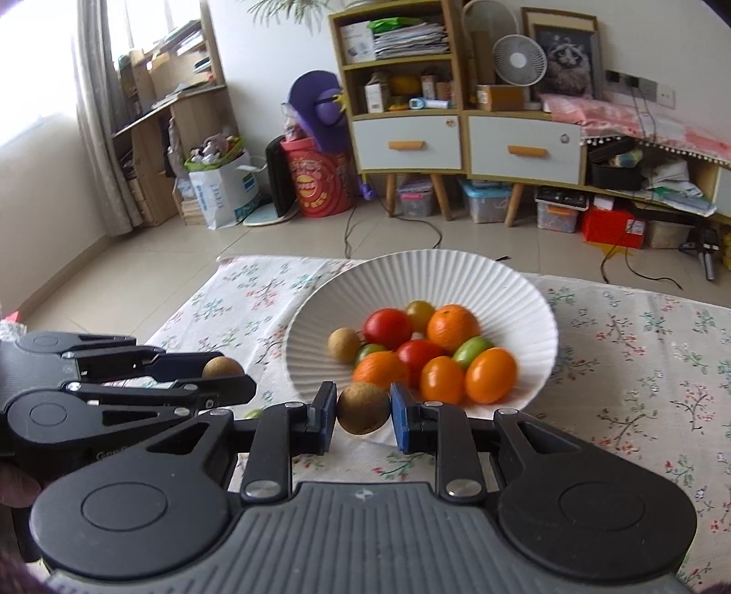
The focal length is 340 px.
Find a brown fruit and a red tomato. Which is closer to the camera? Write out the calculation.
Brown fruit: at (364, 405), depth: about 12.6 cm
Red tomato: at (387, 326), depth: about 26.1 cm
Depths: 12.6 < 26.1
Answer: brown fruit
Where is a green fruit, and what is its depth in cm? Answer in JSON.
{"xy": [475, 345], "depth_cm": 21.8}
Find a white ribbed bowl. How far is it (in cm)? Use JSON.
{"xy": [514, 314], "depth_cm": 25.5}
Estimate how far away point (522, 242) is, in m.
0.986
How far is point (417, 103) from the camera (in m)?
0.931
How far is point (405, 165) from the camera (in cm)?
105.3
